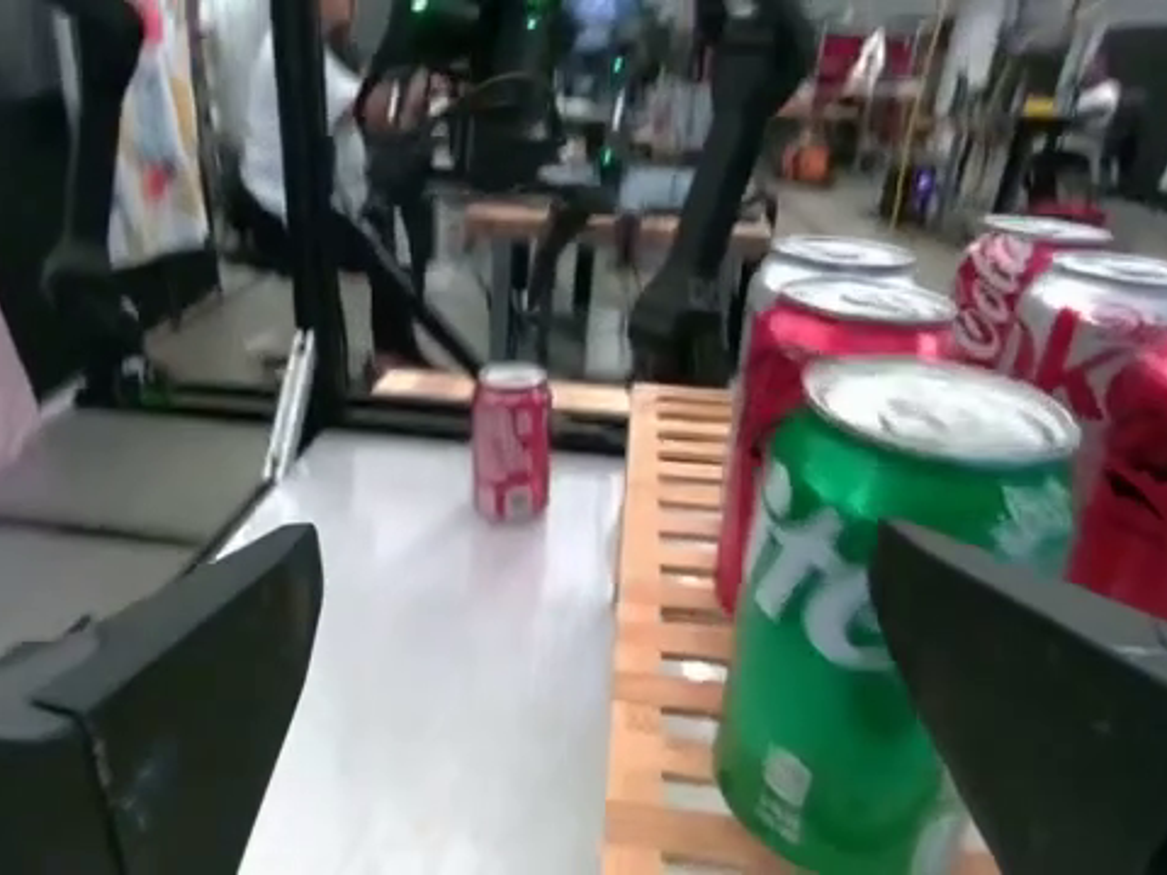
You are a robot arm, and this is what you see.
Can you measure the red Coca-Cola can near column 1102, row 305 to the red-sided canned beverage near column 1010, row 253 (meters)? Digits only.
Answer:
0.090
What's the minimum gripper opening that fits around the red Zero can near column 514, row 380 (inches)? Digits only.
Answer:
2.4
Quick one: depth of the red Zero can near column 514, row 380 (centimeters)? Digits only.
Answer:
62.7
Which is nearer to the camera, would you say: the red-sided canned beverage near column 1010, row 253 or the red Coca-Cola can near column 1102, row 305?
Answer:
red Coca-Cola can
